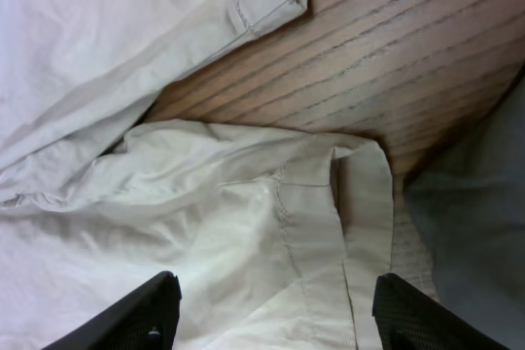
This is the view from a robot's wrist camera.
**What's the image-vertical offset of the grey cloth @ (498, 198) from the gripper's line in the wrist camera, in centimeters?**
up: 0.6 centimetres

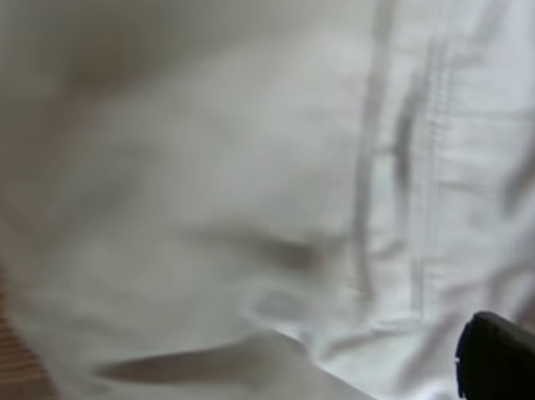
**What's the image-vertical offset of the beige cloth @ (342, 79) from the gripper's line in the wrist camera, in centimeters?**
up: 0.4 centimetres

